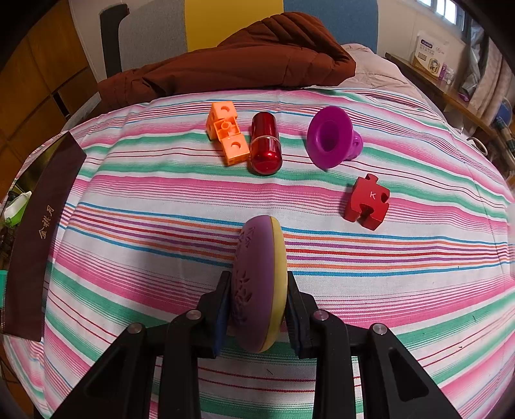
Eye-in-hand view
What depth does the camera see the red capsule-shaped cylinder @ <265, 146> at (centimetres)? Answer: The depth is 15 cm.
